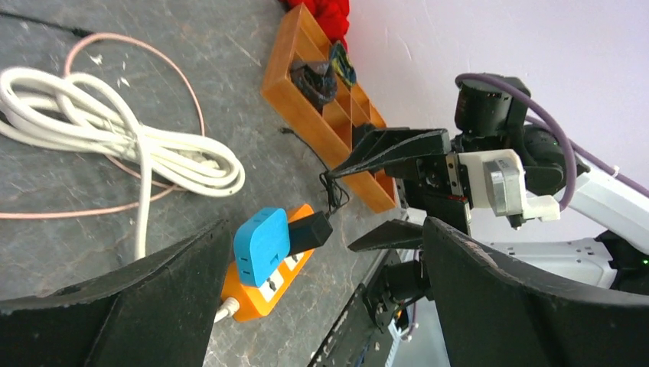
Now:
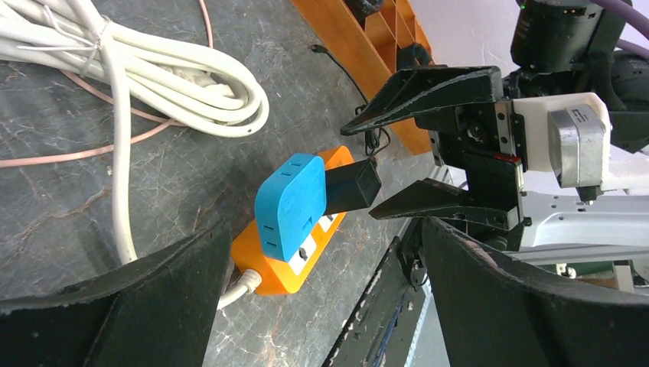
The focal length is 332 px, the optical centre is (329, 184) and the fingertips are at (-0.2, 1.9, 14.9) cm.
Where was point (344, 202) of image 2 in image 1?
[303, 243]
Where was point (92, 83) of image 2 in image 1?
[124, 163]
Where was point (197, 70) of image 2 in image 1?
[194, 151]
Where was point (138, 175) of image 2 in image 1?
[150, 224]
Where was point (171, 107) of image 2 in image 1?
[176, 176]
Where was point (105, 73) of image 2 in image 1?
[137, 156]
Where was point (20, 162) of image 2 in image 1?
[77, 214]
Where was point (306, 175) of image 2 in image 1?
[272, 221]
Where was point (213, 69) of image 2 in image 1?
[204, 150]
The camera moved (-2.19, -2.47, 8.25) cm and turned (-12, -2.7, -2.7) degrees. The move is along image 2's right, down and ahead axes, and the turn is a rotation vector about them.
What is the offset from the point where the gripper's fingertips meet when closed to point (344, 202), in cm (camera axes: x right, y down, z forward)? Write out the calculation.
Same point in image 1: (303, 243)
Lens distortion: small
Corrected for the turn = (303, 243) rotated by (12, 2.7, 2.7) degrees = (318, 172)
Disparity in y = 172 - 202 = -30 px
Pixels from centre = 172 - 184 = -12 px
Depth = (focal length * move down - pixels from centre * move ahead) / disparity = (332 * (-2.47) - (-12) * 8.25) / (-30) = (-820.04 - (-99)) / (-30) = -721.04 / (-30) = 24.0 cm
Right of the camera = (x - centre x) * depth / focal length = (344 - 329) * 24.0 / 332 = 1.1 cm
Down from the camera = (y - centre y) * depth / focal length = (202 - 184) * 24.0 / 332 = 1.3 cm
Offset = (right, down, depth) - fingertips = (1.1, 1.3, 24.0) - (-0.2, 1.9, 14.9) = (1.3, -0.6, 9.1) cm
If I closed now, would that point be between the fingertips? no
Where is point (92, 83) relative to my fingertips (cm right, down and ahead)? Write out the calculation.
Same point in image 1: (124, 163)
Lens distortion: small
Corrected for the turn = (124, 163) rotated by (12, 2.7, 2.7) degrees = (141, 83)
Disparity in x = 141 - 92 = 49 px
Pixels from centre = 141 - 329 = -188 px
Depth = (focal length * move right - pixels from centre * move ahead) / disparity = (332 * (-2.19) - (-188) * 8.25) / 49 = (-727.08 - (-1551)) / 49 = 823.92 / 49 = 16.8 cm
Right of the camera: about -12.2 cm
Down from the camera: about -5.2 cm
Offset = (right, down, depth) - fingertips = (-12.2, -5.2, 16.8) - (-0.2, 1.9, 14.9) = (-12.0, -7.1, 1.9) cm
If I closed now, would that point be between the fingertips? no
